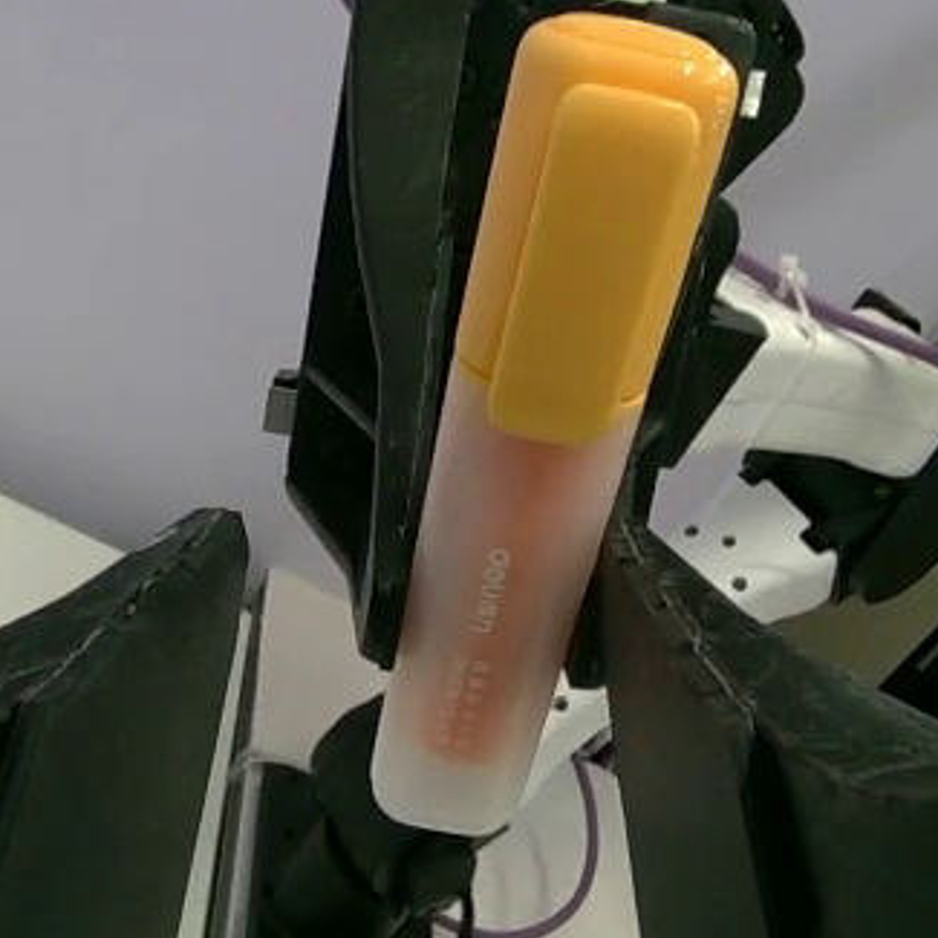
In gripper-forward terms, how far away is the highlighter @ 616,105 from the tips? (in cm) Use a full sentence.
Measured along the approach axis, the fingertips are short of the highlighter @ 616,105 by 1.3 centimetres.

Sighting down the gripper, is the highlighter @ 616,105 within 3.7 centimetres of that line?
No.

